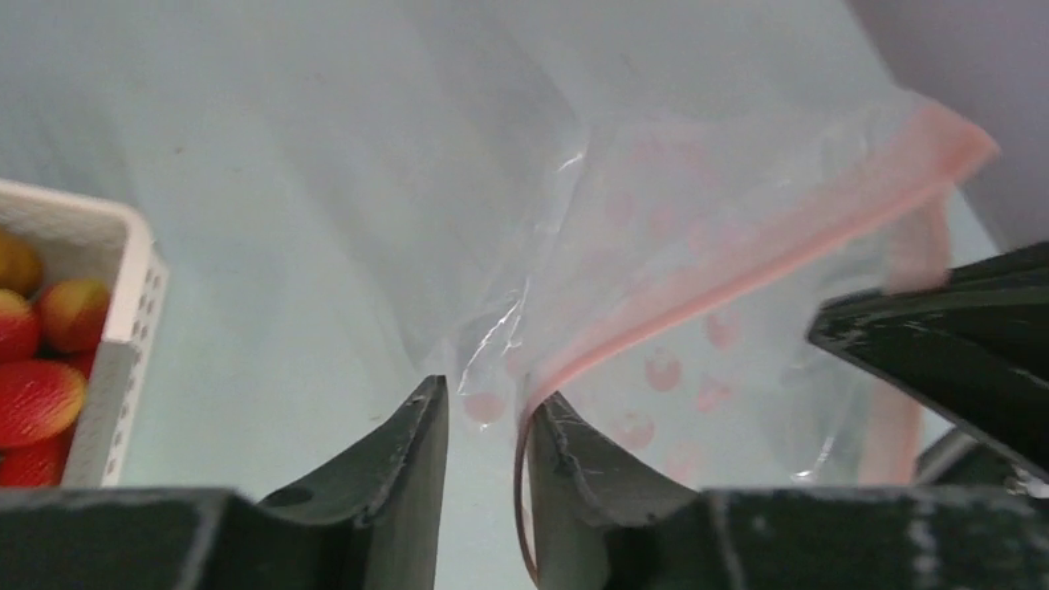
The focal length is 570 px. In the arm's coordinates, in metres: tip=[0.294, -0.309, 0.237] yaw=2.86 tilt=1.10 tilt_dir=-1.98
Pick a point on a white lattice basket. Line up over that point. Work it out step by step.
White lattice basket: at (90, 235)
Spot straight below the gripper: (404, 421)
Error right in the image ≈ -0.173 m
Error up in the image ≈ 0.095 m
Image right, in the arm's axes = (cos(yaw), sin(yaw)) = (cos(2.86), sin(2.86)) = (-0.961, 0.278)
Image up, in the arm's axes = (-sin(yaw), cos(yaw)) = (-0.278, -0.961)
Move = error right × image right + error up × image up = -0.173 × (-0.961, 0.278) + 0.095 × (-0.278, -0.961) = (0.140, -0.139) m
New position = tip + move = (0.294, -0.309) + (0.140, -0.139) = (0.434, -0.448) m
Length of the move = √(0.140² + (-0.139)²) = 0.197 m
Already lined up (within 0.02 m)? 0.197 ≥ 0.02, so no
